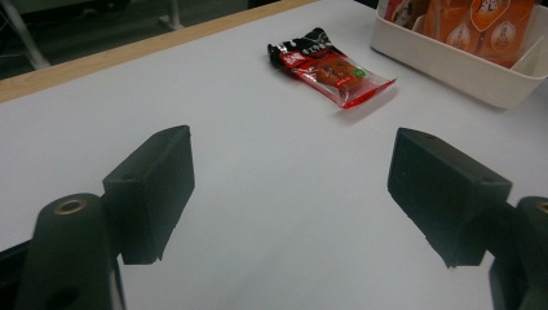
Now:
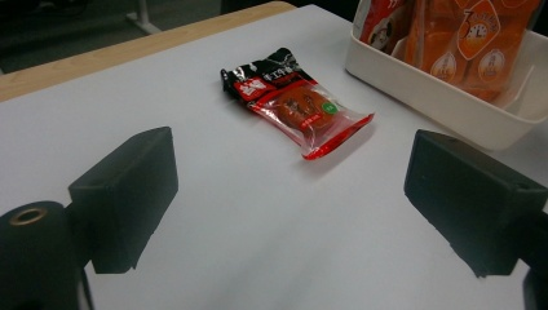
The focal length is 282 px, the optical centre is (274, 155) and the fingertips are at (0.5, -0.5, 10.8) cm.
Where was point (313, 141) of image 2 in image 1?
[347, 97]
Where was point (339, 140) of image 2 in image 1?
[368, 96]
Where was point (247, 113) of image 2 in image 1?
[290, 78]
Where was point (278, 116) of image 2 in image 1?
[317, 79]
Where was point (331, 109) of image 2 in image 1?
[360, 73]
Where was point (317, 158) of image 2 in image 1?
[350, 107]
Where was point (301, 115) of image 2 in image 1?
[336, 77]
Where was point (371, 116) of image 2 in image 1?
[394, 81]
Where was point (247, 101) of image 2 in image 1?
[290, 68]
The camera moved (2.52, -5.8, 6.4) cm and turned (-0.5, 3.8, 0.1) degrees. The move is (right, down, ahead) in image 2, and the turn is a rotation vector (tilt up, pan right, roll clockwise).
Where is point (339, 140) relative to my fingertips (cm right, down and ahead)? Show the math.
In image 1: (368, 96)
Lens distortion: small
With the camera's turn undone = (368, 96) rotated by (0.5, -3.8, -0.1) degrees = (348, 94)
Disparity in y = 94 - 140 = -46 px
Pixels from centre = 94 - 155 = -61 px
Depth = (focal length * move down - pixels from centre * move ahead) / disparity = (282 * (-5.8) - (-61) * 6.4) / (-46) = (-1635.6 - (-390.4)) / (-46) = -1245.2 / (-46) = 27.1 cm
Right of the camera = (x - centre x) * depth / focal length = (339 - 274) * 27.1 / 282 = 6.2 cm
Down from the camera = (y - centre y) * depth / focal length = (140 - 155) * 27.1 / 282 = -1.4 cm
Offset = (right, down, depth) - fingertips = (6.2, -1.4, 27.1) - (0.5, -0.5, 10.8) = (5.7, -0.9, 16.3) cm
If I closed now, would that point be between the fingertips? no
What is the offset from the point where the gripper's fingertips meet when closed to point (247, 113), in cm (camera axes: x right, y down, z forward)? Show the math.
In image 1: (290, 78)
Lens distortion: small
With the camera's turn undone = (290, 78) rotated by (0.5, -3.8, -0.1) degrees = (271, 75)
Disparity in y = 75 - 113 = -38 px
Pixels from centre = 75 - 155 = -80 px
Depth = (focal length * move down - pixels from centre * move ahead) / disparity = (282 * (-5.8) - (-80) * 6.4) / (-38) = (-1635.6 - (-512)) / (-38) = -1123.6 / (-38) = 29.6 cm
Right of the camera = (x - centre x) * depth / focal length = (247 - 274) * 29.6 / 282 = -2.8 cm
Down from the camera = (y - centre y) * depth / focal length = (113 - 155) * 29.6 / 282 = -4.4 cm
Offset = (right, down, depth) - fingertips = (-2.8, -4.4, 29.6) - (0.5, -0.5, 10.8) = (-3.3, -3.9, 18.8) cm
If I closed now, would that point be between the fingertips? no
